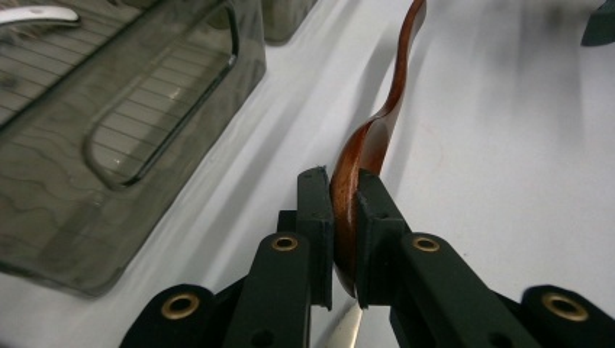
[request] Checking: how far is point (x=70, y=229) from my camera right now?
A. 6 centimeters B. 10 centimeters C. 4 centimeters
[reply] B.
[request] Could you estimate how far point (x=168, y=35) is from the camera?
A. 10 centimeters B. 22 centimeters
[reply] A.
[request] I'm trying to figure out how much farther back point (x=186, y=141) is than point (x=306, y=261). Any idea?
A. 7 centimeters B. 10 centimeters
[reply] A.
[request] Which one is deeper in the image, point (x=3, y=164) or point (x=496, y=87)?
A. point (x=3, y=164) B. point (x=496, y=87)
[reply] B.
